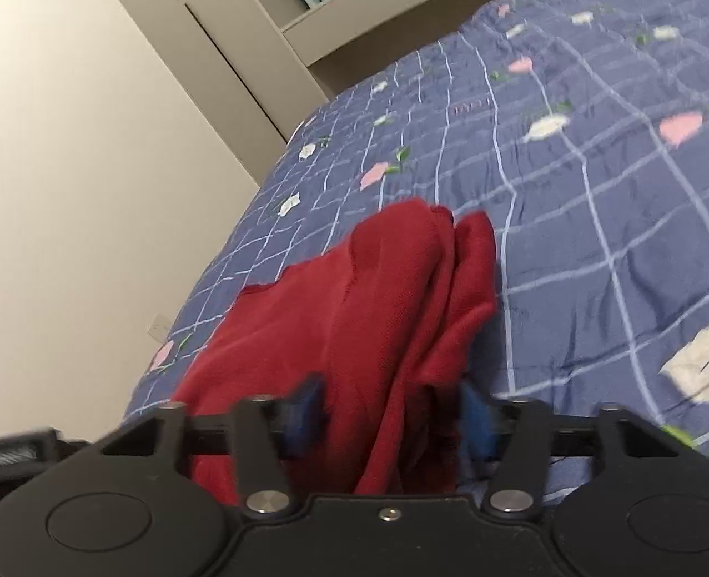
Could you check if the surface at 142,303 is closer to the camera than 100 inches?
yes

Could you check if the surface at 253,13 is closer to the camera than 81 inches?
yes

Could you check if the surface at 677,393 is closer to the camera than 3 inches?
no

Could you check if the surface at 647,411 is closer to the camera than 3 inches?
no

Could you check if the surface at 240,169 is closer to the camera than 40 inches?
no

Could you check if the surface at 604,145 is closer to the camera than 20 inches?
yes

